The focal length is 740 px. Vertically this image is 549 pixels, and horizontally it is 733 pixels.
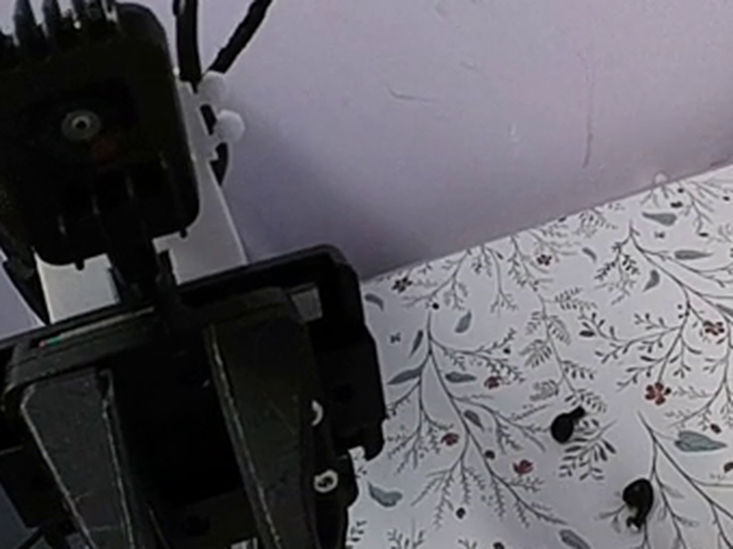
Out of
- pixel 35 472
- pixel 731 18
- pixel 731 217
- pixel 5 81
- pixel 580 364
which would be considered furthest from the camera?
pixel 731 18

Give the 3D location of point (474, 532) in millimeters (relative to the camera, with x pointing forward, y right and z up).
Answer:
(412, 64, -151)

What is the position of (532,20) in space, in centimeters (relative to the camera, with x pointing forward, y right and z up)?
(63.0, 14.7, 23.1)

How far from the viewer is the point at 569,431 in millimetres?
448

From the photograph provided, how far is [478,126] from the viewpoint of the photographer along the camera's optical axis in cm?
67.9

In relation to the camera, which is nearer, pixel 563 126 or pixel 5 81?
pixel 5 81

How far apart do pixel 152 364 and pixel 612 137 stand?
0.638 meters

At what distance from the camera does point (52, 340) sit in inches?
6.46

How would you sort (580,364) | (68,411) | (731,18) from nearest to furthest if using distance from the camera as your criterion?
(68,411) → (580,364) → (731,18)

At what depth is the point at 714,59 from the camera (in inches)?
26.48

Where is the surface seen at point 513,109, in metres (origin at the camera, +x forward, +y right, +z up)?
(0.674, 0.136, 0.156)

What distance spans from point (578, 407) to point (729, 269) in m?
0.186

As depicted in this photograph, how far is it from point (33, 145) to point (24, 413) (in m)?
0.059

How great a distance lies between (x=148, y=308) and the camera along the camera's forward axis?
169 millimetres

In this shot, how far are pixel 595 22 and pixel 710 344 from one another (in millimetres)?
327

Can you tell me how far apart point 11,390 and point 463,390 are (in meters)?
0.396

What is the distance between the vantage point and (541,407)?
47.7 centimetres

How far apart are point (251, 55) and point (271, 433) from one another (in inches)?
20.61

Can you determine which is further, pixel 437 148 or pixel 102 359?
pixel 437 148

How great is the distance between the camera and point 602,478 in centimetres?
41.6

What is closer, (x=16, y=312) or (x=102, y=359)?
(x=102, y=359)

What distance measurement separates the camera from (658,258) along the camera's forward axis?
1.856 feet

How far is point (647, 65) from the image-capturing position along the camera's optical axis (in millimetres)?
667
